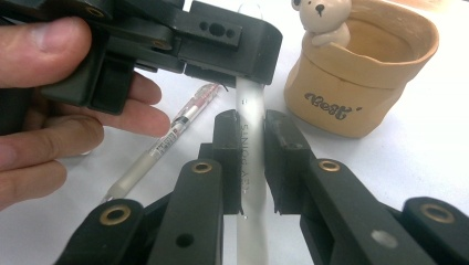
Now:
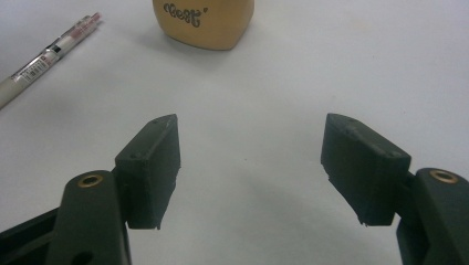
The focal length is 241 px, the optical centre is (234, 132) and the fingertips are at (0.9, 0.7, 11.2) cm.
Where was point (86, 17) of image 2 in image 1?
[209, 84]
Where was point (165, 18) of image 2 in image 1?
[301, 103]
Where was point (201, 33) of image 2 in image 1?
[341, 124]
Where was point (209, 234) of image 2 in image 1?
out of view
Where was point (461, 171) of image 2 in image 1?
out of view
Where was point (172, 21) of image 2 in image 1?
[309, 108]
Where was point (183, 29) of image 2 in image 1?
[320, 117]
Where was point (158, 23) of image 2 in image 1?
[285, 103]
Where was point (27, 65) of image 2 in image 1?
[162, 139]
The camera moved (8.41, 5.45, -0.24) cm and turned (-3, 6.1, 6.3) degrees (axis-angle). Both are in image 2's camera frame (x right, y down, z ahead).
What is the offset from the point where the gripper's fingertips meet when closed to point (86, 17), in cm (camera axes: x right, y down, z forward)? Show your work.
In image 1: (209, 84)
Lens distortion: small
Without the rotation = (209, 84) rotated by (3, -6.1, -6.3) degrees = (176, 74)
Shift in x = 176 - 86 = 90 px
Pixels from centre = 176 - 234 = -58 px
Depth = (focal length × move right - pixels from centre × move ahead) / shift = (241 × 8.41 - (-58) × (-0.24)) / 90 = (2026.81 - 13.92) / 90 = 2012.89 / 90 = 22.4 cm
Right of the camera = (x - centre x) × depth / focal length = (86 - 234) × 22.4 / 241 = -13.8 cm
Down from the camera = (y - centre y) × depth / focal length = (17 - 132) × 22.4 / 241 = -10.7 cm
Offset = (right, down, depth) - fingertips = (-13.8, -10.7, 22.4) - (0.9, 0.7, 11.2) = (-14.7, -11.4, 11.2) cm
Between the fingers? no
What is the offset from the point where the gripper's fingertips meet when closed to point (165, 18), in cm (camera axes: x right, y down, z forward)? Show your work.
In image 1: (301, 103)
Lens distortion: small
Without the rotation = (301, 103) rotated by (3, -6.1, -6.3) degrees = (270, 85)
Shift in x = 270 - 165 = 105 px
Pixels from centre = 270 - 234 = 36 px
Depth = (focal length × move right - pixels from centre × move ahead) / shift = (241 × 8.41 - 36 × (-0.24)) / 105 = (2026.81 - (-8.64)) / 105 = 2035.45 / 105 = 19.4 cm
Right of the camera = (x - centre x) × depth / focal length = (165 - 234) × 19.4 / 241 = -5.6 cm
Down from the camera = (y - centre y) × depth / focal length = (18 - 132) × 19.4 / 241 = -9.2 cm
Offset = (right, down, depth) - fingertips = (-5.6, -9.2, 19.4) - (0.9, 0.7, 11.2) = (-6.5, -9.9, 8.2) cm
Between the fingers? no
